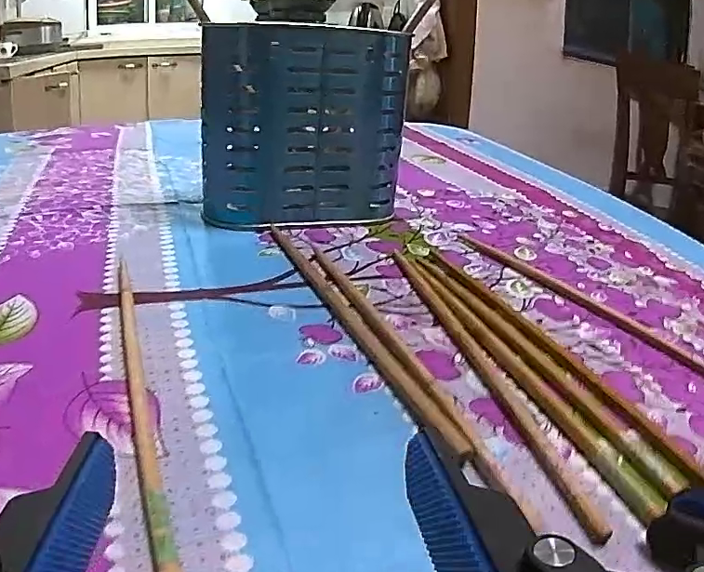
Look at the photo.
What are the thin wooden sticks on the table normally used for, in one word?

Eating

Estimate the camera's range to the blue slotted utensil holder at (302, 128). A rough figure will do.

around 37 cm

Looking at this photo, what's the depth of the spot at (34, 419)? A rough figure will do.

around 19 cm

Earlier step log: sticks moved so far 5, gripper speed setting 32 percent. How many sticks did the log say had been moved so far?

The log said 5 sticks had been moved so far.

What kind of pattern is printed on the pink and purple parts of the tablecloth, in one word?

Floral

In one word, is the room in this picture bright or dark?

Bright

